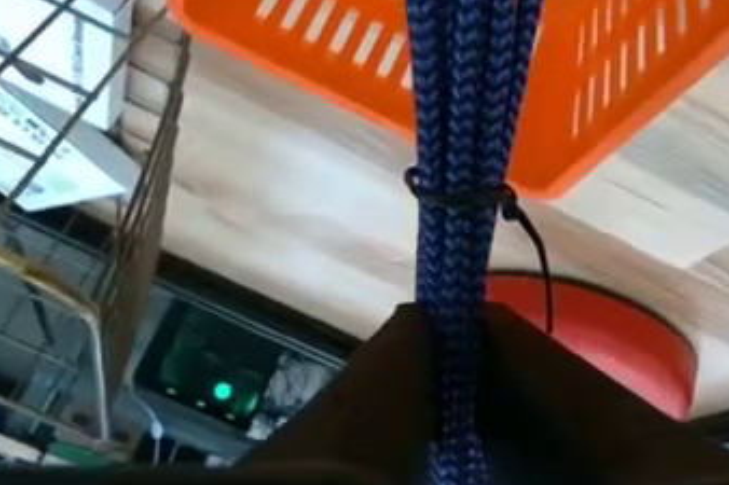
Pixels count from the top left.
The straight-line distance between the gripper tips and the orange basket at (650, 16) is 10.2 centimeters.
